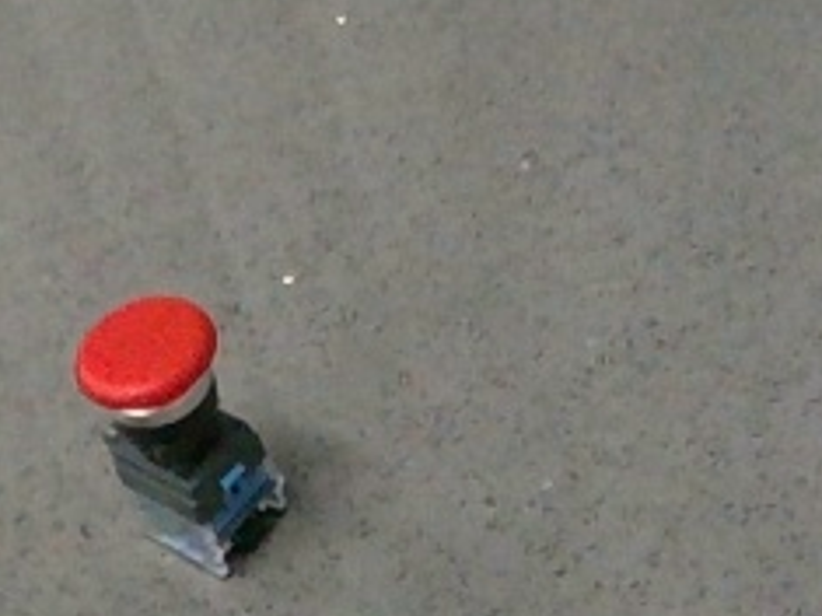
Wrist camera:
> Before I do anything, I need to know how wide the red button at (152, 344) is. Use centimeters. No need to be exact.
3 centimeters
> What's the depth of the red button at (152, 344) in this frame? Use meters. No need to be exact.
0.35 meters
